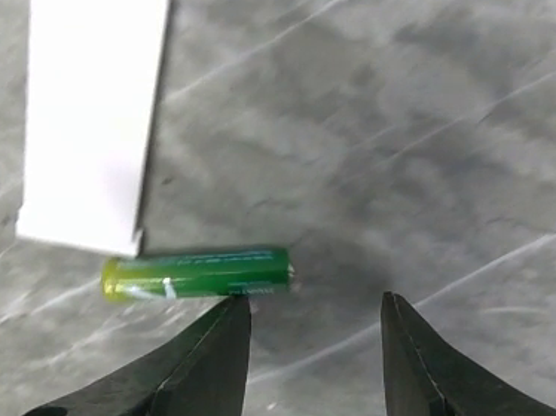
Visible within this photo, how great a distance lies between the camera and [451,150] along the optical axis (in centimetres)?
13.0

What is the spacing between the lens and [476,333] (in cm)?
15.7

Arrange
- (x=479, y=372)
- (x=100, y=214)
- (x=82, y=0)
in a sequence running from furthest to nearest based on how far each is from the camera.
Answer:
(x=100, y=214), (x=82, y=0), (x=479, y=372)

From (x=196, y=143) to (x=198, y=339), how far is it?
0.044 meters

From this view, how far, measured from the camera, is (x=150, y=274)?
140mm

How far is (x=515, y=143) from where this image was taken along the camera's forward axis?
129 mm

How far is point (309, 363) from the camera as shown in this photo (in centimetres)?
16.2

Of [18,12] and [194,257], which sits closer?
[18,12]

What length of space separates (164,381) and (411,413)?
0.038 meters

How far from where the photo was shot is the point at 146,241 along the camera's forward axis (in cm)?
14.2

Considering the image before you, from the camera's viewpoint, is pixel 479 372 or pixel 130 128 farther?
pixel 130 128

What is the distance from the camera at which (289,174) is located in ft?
0.437

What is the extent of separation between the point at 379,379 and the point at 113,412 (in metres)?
0.106

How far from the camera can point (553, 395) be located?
0.169m

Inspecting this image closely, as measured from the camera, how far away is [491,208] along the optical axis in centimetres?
13.8

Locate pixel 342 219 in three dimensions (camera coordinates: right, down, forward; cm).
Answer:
(1.6, 0.3, 13.9)

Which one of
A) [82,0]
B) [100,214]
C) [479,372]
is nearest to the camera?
[479,372]

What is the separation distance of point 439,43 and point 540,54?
0.072 ft

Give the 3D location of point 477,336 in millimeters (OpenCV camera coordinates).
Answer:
(56, 36, 157)

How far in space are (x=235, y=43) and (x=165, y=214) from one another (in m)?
0.043

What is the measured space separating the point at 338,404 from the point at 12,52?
12.3 cm

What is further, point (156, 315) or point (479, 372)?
point (156, 315)

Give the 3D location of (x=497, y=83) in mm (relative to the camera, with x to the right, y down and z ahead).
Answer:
(47, -27, 123)
